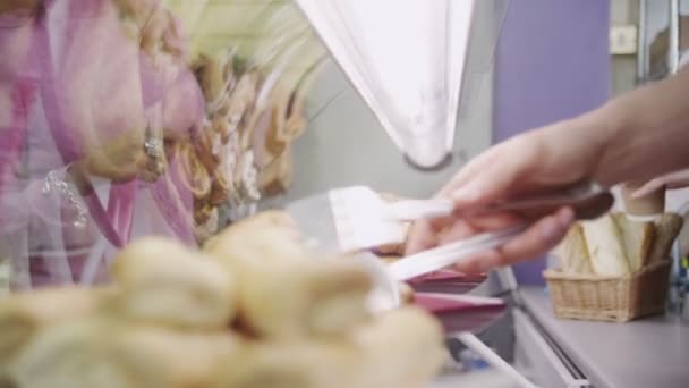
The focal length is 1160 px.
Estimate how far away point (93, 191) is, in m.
1.457
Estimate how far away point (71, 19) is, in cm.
143.0
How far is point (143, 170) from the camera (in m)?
1.484
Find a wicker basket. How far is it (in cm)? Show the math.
Position in the image: (610, 294)
Edges: (551, 297), (666, 291)
Size in the image = sqrt((666 - 551)^2 + (297 - 291)^2) = 115 px
Physical size ≈ 23.0 cm
Distance from the camera = focal length * physical size / size in the image = 1160 * 23.0 / 115 = 232.0 cm
